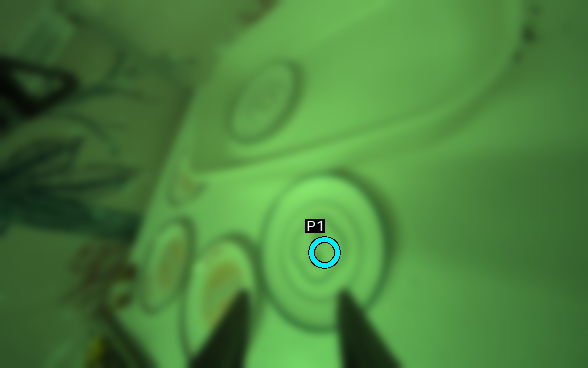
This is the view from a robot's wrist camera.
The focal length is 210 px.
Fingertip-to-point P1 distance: 18.4 centimeters.
